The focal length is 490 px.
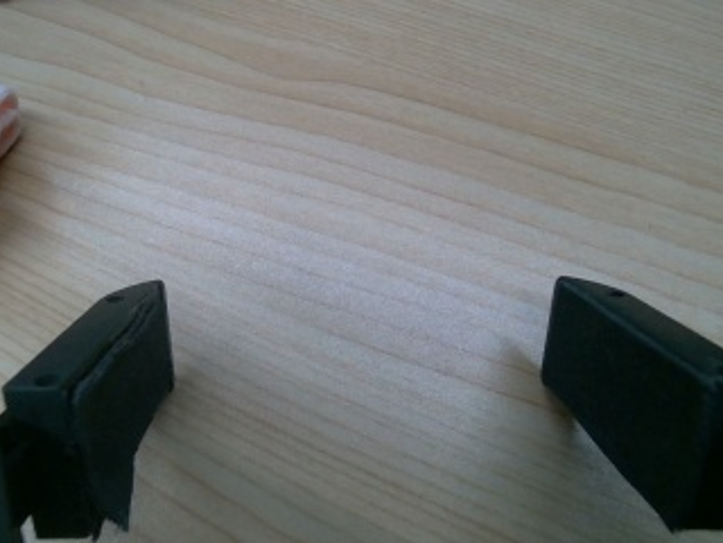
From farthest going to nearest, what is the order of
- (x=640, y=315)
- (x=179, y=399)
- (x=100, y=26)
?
(x=100, y=26)
(x=179, y=399)
(x=640, y=315)

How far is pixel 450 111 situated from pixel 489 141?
0.047ft

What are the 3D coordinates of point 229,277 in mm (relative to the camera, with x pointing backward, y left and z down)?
(-112, 31, 1)

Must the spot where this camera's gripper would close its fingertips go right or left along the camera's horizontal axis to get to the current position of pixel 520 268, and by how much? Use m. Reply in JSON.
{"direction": "right", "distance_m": 0.039}

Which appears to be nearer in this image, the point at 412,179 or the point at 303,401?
the point at 303,401

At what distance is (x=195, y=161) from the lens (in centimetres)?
12.7

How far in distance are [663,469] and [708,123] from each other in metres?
0.12

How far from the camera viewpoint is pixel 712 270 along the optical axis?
124 millimetres

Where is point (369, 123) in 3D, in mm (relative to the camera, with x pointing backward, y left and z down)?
(-139, -2, -42)

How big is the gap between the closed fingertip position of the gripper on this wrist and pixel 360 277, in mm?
6

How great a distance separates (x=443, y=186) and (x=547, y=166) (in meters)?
0.03

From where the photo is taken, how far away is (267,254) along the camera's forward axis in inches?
4.55

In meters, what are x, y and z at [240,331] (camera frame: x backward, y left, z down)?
(-0.106, 0.027, 0.013)

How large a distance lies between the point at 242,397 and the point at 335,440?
0.02 m

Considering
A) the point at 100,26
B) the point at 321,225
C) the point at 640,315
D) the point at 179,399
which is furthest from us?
the point at 100,26

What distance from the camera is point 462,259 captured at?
11.9 cm

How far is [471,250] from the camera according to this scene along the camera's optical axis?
0.12 metres

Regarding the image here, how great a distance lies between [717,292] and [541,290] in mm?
41

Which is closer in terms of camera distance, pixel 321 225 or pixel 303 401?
pixel 303 401

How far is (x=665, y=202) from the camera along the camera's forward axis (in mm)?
133

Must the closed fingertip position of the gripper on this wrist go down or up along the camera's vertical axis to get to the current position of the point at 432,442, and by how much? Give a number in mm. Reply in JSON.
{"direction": "down", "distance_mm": 27}

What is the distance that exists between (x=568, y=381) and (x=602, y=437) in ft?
0.03

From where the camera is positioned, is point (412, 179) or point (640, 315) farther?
point (412, 179)

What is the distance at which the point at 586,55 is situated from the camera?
0.16m

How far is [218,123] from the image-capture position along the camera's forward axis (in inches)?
5.30

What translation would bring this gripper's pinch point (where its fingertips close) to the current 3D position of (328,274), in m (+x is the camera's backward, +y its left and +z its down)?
(-0.002, 0.006, -0.006)

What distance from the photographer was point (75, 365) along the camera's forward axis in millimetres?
58
